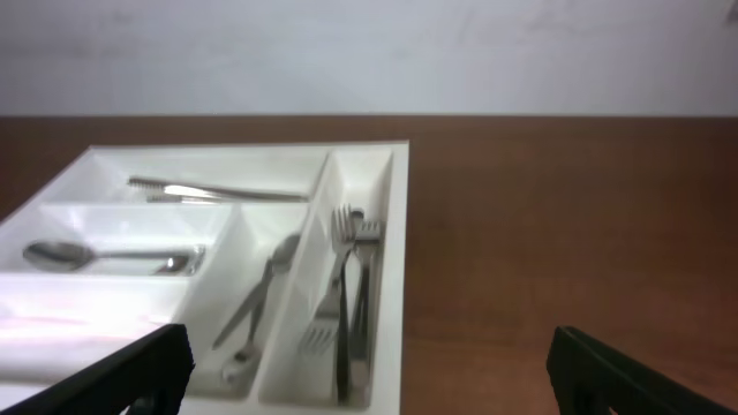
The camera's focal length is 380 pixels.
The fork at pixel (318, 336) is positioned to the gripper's left.
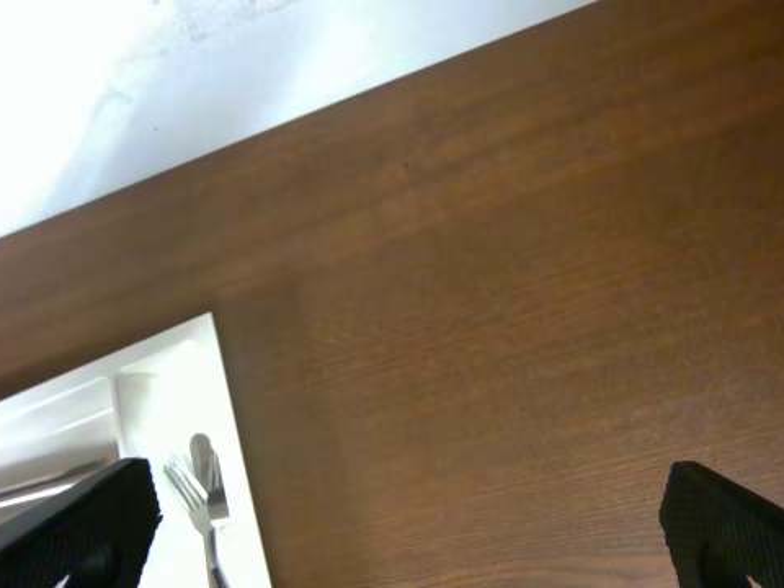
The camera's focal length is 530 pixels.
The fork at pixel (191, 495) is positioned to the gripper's left.
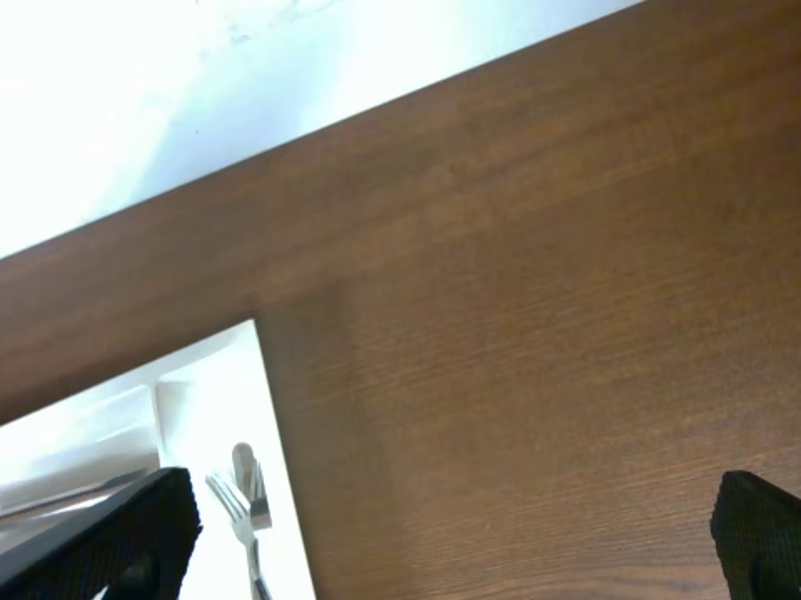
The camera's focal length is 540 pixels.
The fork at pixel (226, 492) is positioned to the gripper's left.
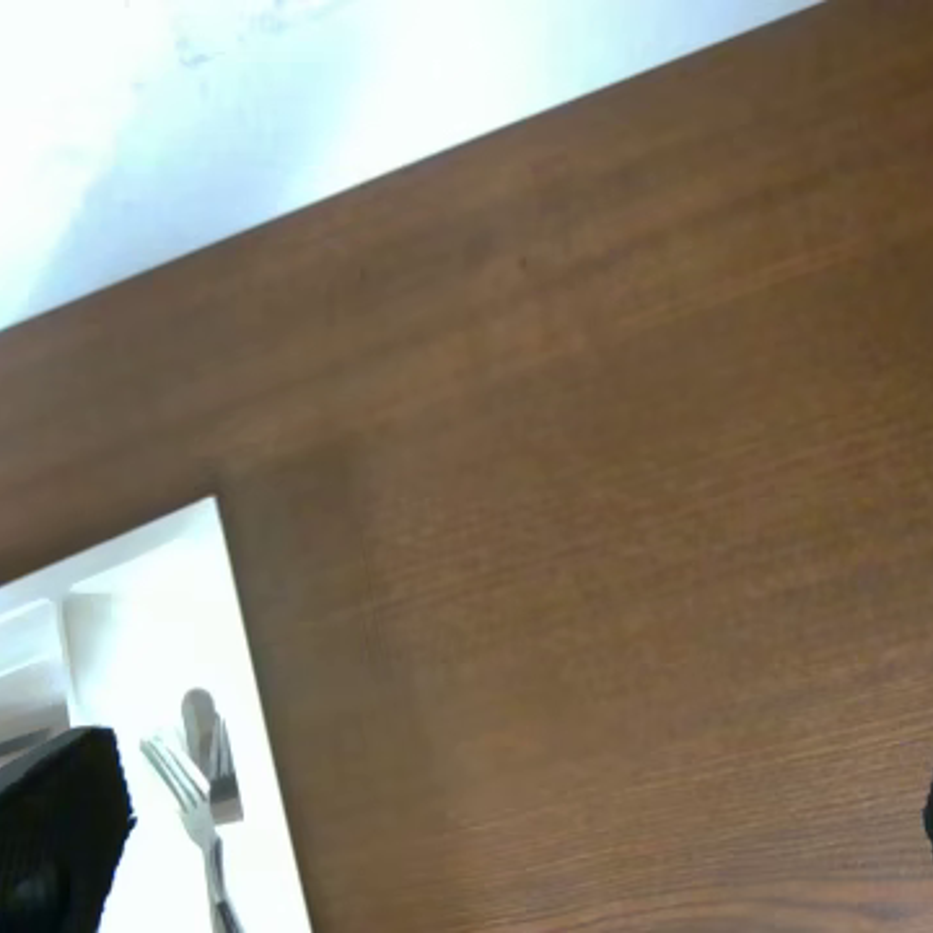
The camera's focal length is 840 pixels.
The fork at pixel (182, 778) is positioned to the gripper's left.
